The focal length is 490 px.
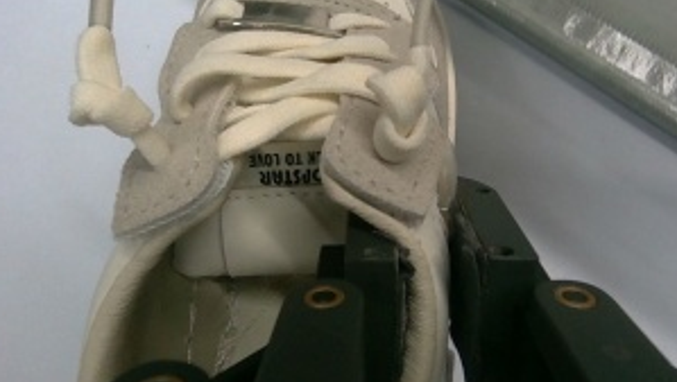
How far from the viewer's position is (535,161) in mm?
172

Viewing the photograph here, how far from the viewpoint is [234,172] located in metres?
0.09

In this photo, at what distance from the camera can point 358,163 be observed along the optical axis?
0.270 ft

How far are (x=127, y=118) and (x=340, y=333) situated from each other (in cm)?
4.7

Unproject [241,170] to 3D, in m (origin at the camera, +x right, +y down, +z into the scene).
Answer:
(-0.018, -0.004, 0.095)

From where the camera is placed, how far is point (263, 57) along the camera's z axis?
0.09 meters

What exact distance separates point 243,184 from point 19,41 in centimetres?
16.4

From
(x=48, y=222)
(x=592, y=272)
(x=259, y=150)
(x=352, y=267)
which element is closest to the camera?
(x=352, y=267)

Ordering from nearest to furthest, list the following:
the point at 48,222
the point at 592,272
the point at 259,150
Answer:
the point at 259,150 < the point at 592,272 < the point at 48,222

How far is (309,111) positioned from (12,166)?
151 millimetres

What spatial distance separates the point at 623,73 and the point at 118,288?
0.18 m

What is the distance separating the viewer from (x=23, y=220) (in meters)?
0.18

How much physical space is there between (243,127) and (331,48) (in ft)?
0.07

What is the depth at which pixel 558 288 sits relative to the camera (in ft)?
0.23

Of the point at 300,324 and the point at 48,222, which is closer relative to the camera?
the point at 300,324

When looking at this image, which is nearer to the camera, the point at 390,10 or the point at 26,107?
the point at 390,10

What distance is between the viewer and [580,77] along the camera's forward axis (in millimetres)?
179

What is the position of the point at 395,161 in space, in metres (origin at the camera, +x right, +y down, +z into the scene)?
(0.010, -0.005, 0.084)

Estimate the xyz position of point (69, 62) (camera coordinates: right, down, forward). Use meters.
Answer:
(-0.105, -0.051, 0.200)

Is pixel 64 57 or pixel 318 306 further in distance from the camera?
pixel 64 57

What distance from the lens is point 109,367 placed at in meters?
0.09

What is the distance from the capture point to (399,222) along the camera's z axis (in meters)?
0.08

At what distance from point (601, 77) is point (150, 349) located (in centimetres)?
17.0
